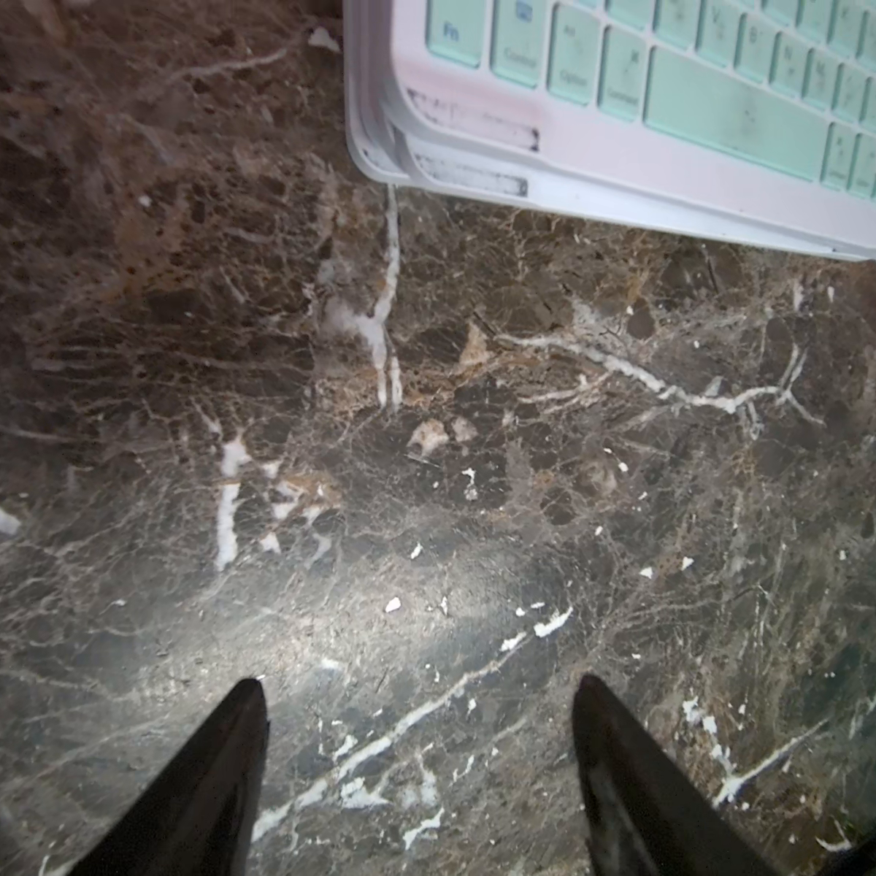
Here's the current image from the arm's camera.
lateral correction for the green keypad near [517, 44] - right
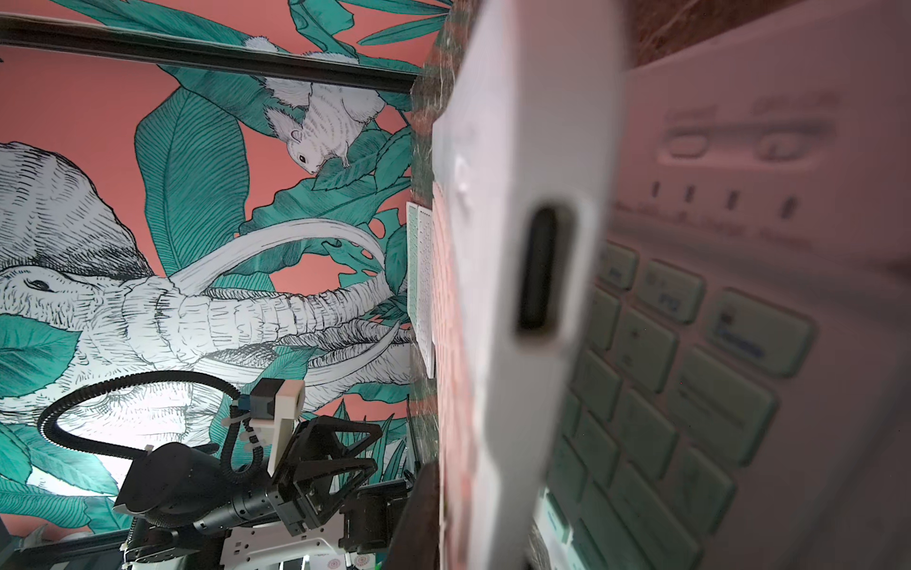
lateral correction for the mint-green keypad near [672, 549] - right
